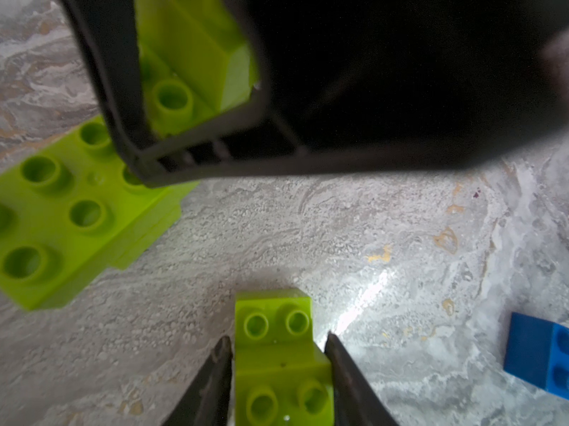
Comparing point (14,140) and the small lime brick @ (282,369), the smaller distance from the camera belongs to the small lime brick @ (282,369).
Seen from the camera, point (119,392) lies at a depth of 10.0 cm.
Point (443,380) has a depth from the camera of 13.1 cm.
Looking at point (384,312) and point (174,341), the camera sits closer to point (174,341).
